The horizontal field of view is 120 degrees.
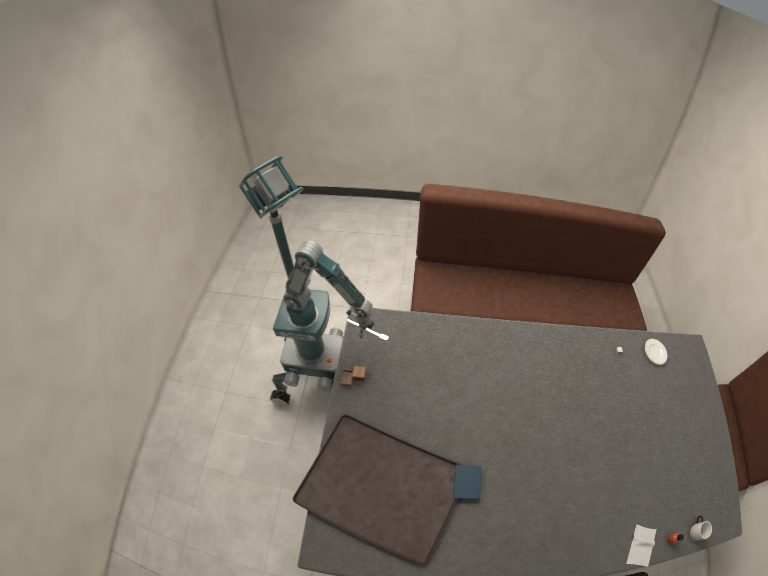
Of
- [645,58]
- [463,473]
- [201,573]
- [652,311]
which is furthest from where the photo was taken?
[652,311]

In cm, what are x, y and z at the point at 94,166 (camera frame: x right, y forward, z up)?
(-172.6, 161.4, 72.4)

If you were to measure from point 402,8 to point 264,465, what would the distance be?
11.639 feet

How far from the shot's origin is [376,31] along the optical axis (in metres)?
2.50

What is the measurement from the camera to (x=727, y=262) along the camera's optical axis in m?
2.00

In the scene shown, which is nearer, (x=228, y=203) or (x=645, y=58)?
(x=645, y=58)

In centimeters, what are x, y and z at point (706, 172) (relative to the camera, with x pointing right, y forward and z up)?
(283.9, 221.4, 101.7)

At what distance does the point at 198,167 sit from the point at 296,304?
1.91 m

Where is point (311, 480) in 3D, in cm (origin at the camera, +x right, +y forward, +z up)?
(-32.9, 148.0, -87.4)

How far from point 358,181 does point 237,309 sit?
182.5 cm

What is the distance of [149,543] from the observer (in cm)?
171.4

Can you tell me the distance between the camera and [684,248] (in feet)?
8.51

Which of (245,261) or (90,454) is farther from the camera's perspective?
(245,261)

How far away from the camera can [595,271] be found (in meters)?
2.40

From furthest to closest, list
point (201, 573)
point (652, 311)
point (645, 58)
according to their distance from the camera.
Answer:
point (652, 311)
point (645, 58)
point (201, 573)

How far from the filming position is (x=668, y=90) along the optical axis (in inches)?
90.65

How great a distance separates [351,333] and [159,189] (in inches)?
71.20

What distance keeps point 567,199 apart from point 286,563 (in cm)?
410.5

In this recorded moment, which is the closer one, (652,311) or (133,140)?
(133,140)

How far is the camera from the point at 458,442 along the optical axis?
1.60 metres

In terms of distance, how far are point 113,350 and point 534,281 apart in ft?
9.74

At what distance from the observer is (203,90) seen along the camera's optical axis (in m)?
2.56

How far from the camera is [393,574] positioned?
3.990 ft
